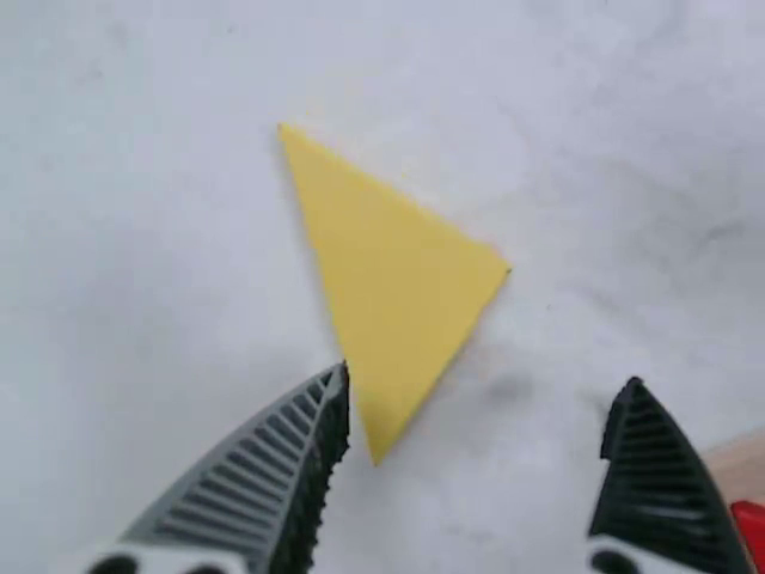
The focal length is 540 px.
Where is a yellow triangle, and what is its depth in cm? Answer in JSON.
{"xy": [410, 284], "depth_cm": 15.5}
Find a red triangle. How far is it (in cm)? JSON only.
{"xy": [747, 513], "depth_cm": 14.1}
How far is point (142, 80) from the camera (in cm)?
15.9
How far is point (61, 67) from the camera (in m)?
0.162
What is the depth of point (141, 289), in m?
0.171
